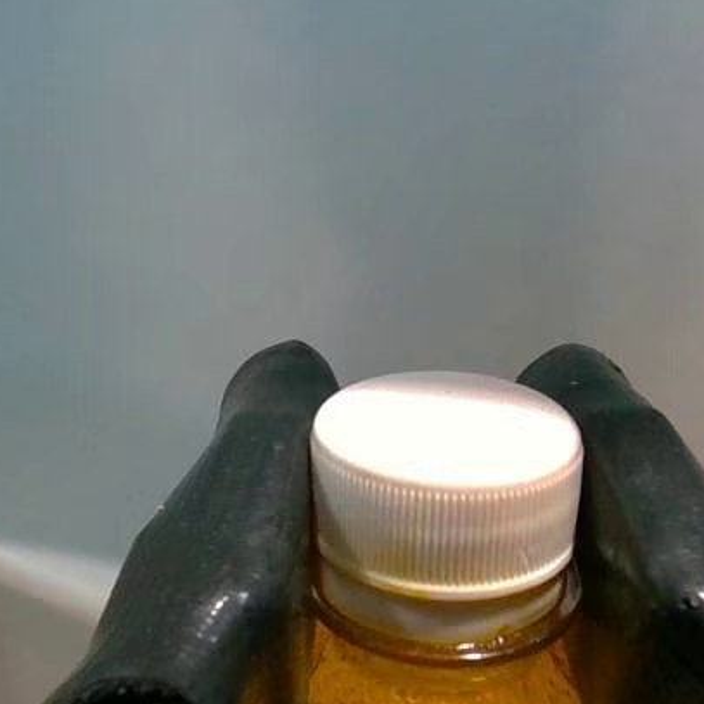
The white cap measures 0.024 metres across.
